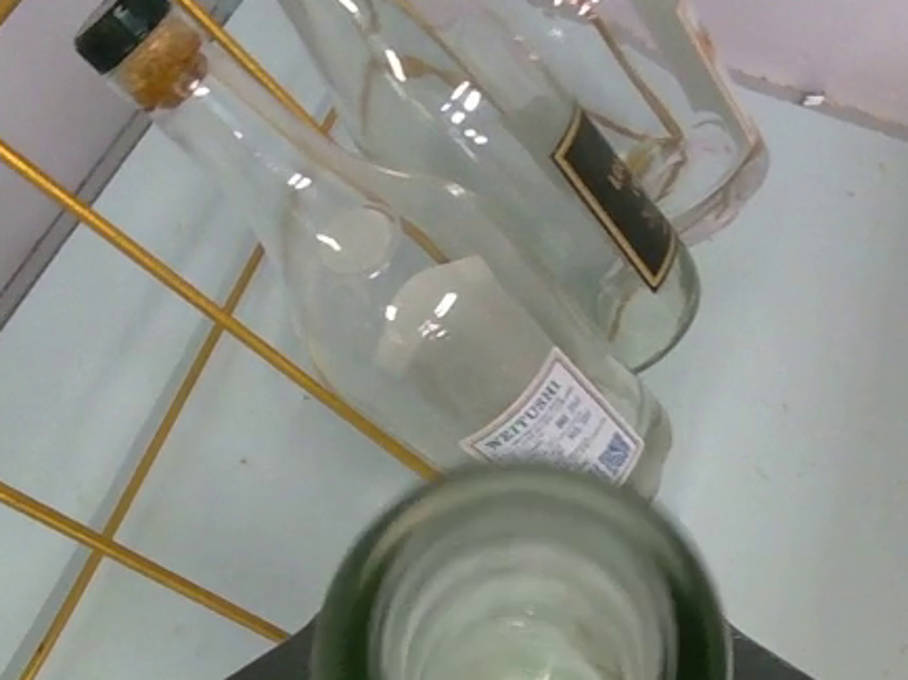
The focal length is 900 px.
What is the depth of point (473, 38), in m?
0.335
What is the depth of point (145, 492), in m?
0.416
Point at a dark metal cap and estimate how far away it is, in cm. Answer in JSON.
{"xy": [128, 15], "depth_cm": 23.6}
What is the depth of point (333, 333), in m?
0.307
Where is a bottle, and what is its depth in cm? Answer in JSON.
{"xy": [442, 329], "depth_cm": 31.0}
